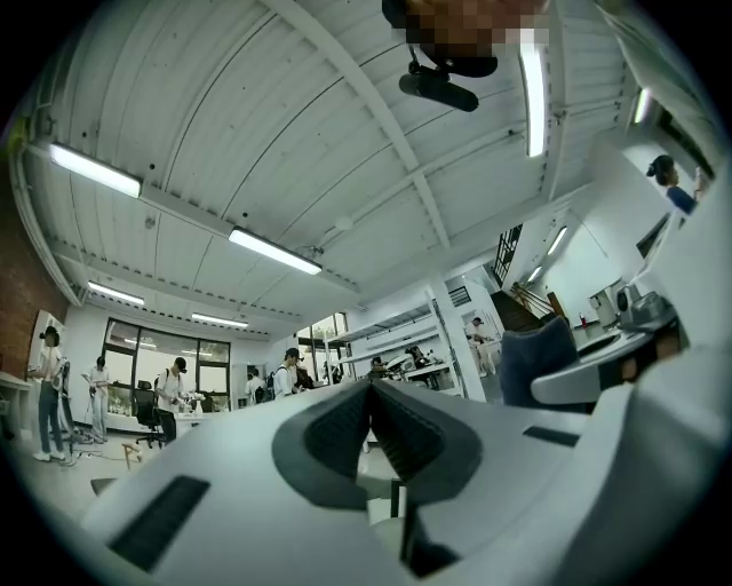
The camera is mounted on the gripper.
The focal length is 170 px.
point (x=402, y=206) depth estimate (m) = 2.0
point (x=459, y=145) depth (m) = 1.4
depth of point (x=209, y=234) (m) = 1.7
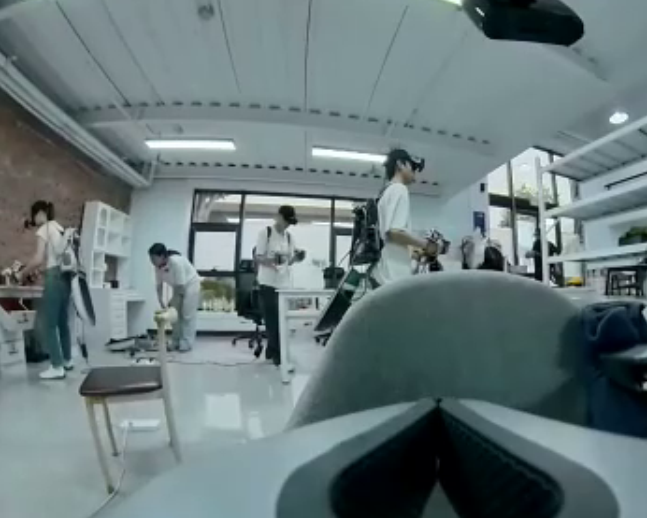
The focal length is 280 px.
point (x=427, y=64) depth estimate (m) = 2.2
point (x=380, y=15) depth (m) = 1.8
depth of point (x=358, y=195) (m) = 5.3
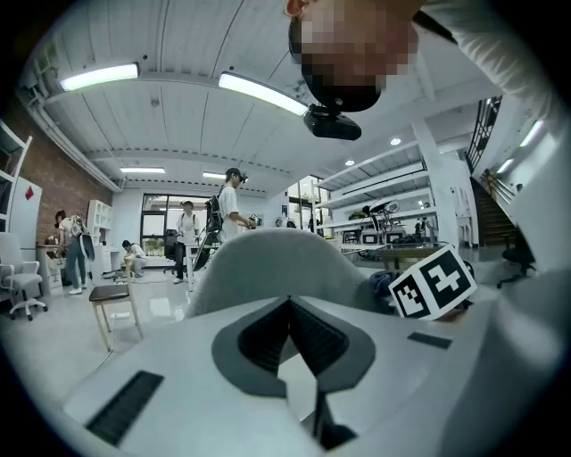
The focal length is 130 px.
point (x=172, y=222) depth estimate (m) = 3.8
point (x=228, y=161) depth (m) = 3.1
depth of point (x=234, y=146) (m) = 2.6
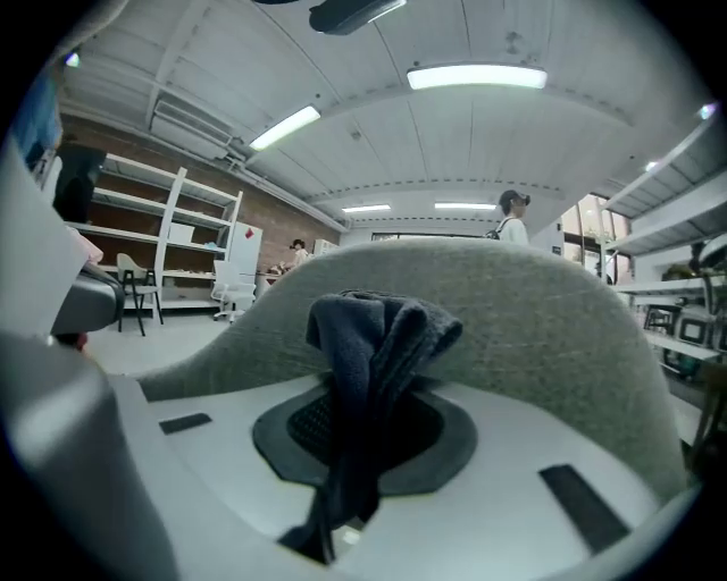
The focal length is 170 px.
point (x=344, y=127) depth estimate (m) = 1.9
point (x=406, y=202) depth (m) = 4.0
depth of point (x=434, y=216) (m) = 4.5
